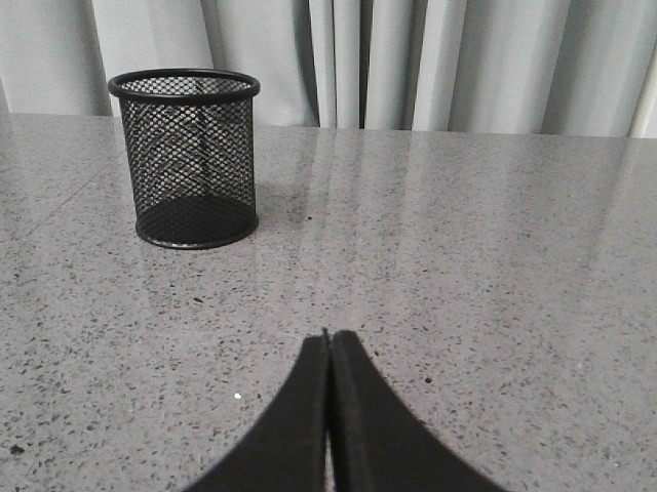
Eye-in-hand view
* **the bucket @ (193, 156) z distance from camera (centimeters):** 29.1
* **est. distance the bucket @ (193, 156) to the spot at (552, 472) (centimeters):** 23.3
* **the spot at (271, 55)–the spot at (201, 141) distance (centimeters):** 34.5
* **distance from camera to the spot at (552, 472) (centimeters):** 18.2
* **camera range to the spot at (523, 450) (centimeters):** 19.0
